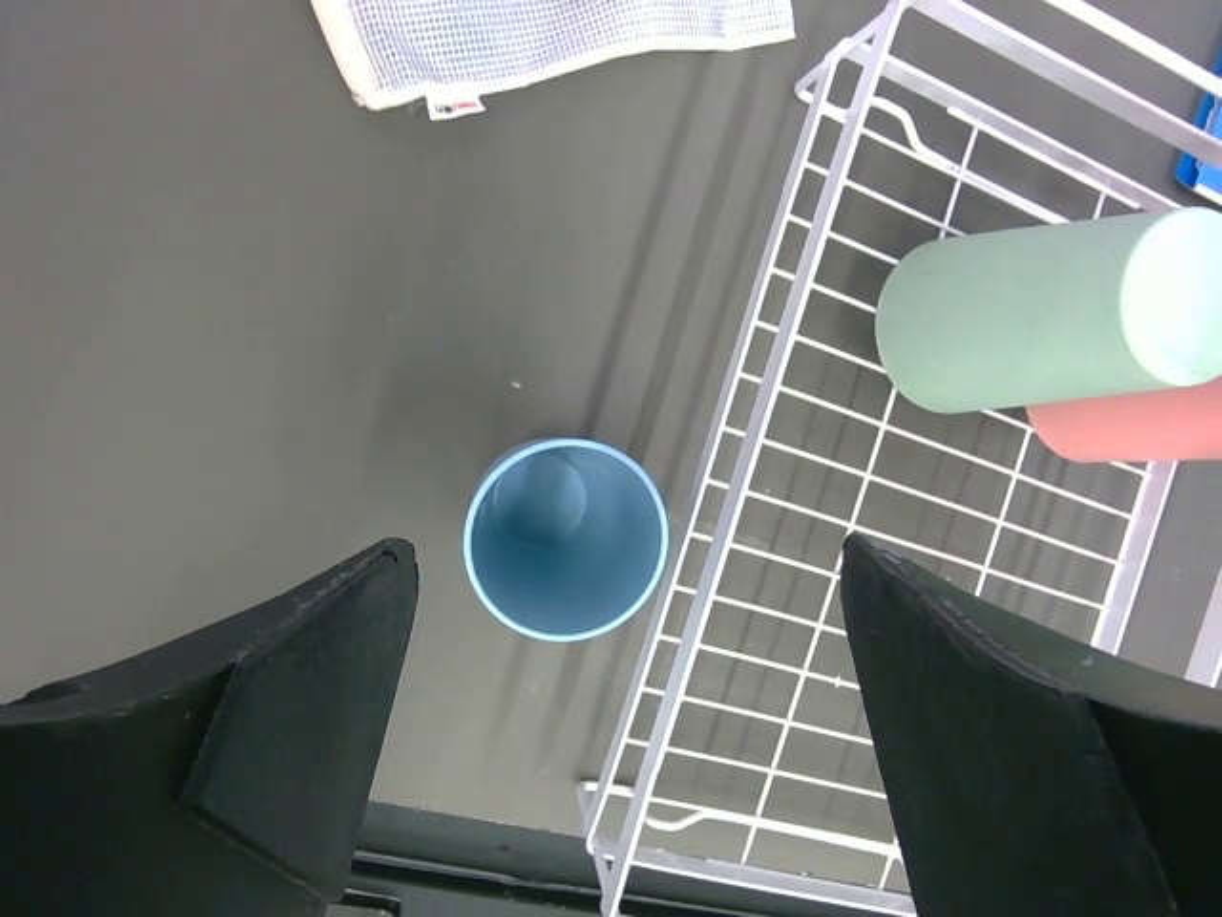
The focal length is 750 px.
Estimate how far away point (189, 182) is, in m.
0.336
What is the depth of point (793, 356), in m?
0.406
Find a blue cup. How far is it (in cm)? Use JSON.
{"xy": [566, 539], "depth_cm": 38.6}
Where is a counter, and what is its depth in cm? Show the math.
Pixel: (230, 287)
Edges: (434, 806), (436, 124)
Size in the image = √((436 - 434)² + (806 - 124)²) = 682 px
Actual size ≈ 34.3 cm
Depth = focal length × actual size / size in the image = 750 × 34.3 / 682 = 37.7 cm
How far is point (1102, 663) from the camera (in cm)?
8.3
